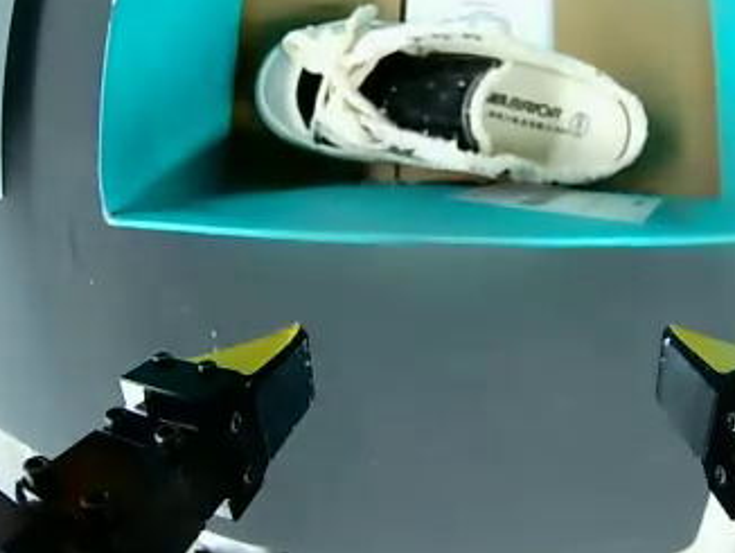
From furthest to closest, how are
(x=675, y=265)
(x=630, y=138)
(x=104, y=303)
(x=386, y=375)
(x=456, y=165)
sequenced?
(x=104, y=303) > (x=386, y=375) > (x=675, y=265) > (x=630, y=138) > (x=456, y=165)

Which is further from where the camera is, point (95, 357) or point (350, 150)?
point (95, 357)

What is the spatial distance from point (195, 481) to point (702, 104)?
0.372m

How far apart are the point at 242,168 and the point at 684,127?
0.344 metres

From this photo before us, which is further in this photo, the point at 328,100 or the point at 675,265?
the point at 675,265

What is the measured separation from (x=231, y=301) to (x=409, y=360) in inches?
6.25

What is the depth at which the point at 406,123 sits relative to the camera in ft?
0.858

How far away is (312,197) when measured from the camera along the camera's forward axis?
30.0 cm

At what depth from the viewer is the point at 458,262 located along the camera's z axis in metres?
0.350

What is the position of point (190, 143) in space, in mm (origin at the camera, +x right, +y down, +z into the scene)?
(-127, -84, 309)

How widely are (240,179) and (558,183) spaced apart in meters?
0.243

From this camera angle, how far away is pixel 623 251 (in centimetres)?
31.8

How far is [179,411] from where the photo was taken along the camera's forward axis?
0.081 m

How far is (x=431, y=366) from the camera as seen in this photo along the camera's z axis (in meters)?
0.375

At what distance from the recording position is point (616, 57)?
281 millimetres

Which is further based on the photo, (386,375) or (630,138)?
(386,375)

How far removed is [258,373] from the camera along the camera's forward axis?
10.1cm

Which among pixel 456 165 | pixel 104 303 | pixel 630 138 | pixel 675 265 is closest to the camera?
pixel 456 165

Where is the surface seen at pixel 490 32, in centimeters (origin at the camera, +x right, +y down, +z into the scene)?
(6.3, -13.1, 22.6)

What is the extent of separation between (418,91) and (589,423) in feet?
0.974

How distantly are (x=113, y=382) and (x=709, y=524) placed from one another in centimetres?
161.1

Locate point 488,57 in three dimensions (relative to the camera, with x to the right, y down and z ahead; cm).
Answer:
(6.9, -13.0, 25.5)

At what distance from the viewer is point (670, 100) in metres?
0.276
